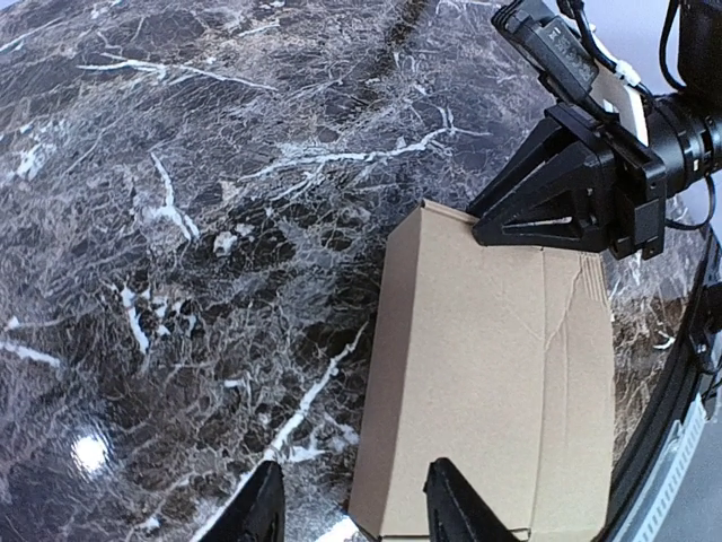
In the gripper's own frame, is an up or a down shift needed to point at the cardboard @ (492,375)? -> down
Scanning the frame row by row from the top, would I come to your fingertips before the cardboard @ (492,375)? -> no
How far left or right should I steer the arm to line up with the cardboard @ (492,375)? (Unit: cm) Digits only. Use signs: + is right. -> 7.1
